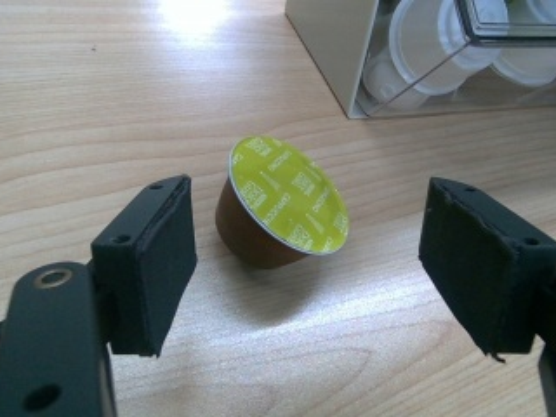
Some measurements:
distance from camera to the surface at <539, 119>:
26.2 centimetres
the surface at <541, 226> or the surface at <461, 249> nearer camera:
The surface at <461, 249>
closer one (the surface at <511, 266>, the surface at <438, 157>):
The surface at <511, 266>
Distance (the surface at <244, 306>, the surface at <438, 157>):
14.6 centimetres
